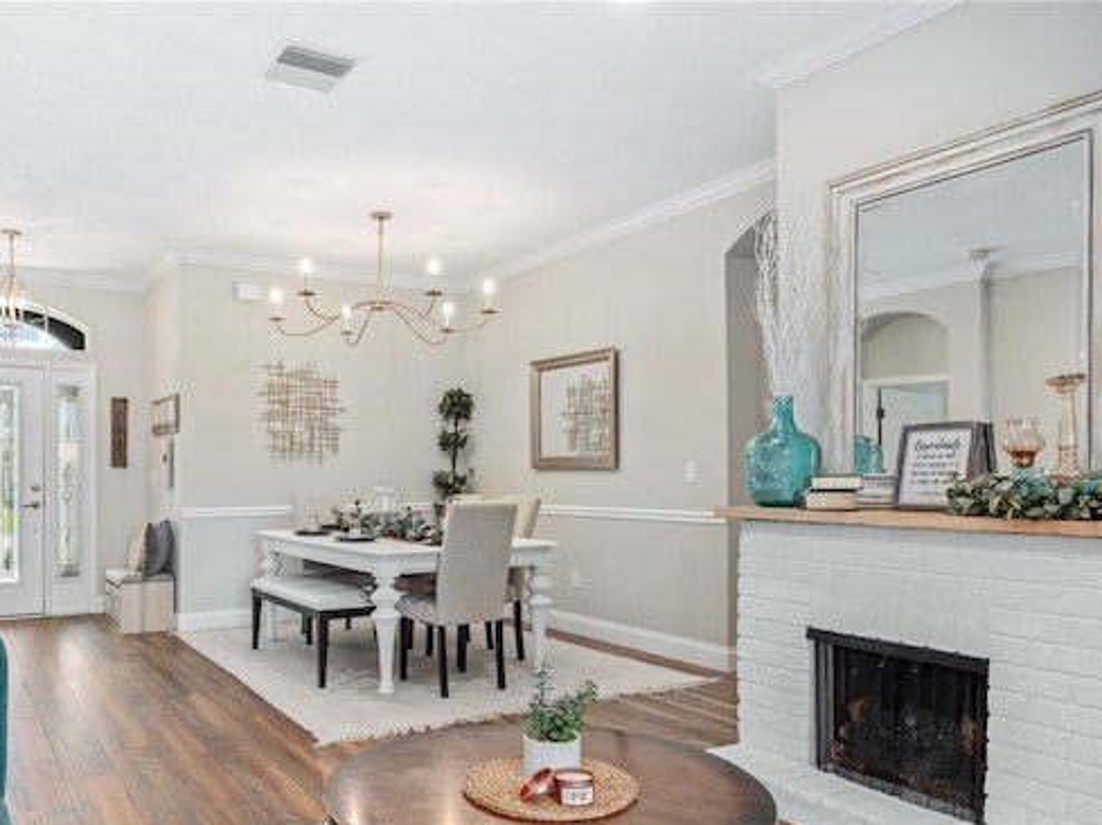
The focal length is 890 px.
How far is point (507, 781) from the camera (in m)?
1.85
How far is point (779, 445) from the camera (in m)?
3.20
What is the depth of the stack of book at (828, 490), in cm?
301.0
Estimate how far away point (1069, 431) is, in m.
2.52
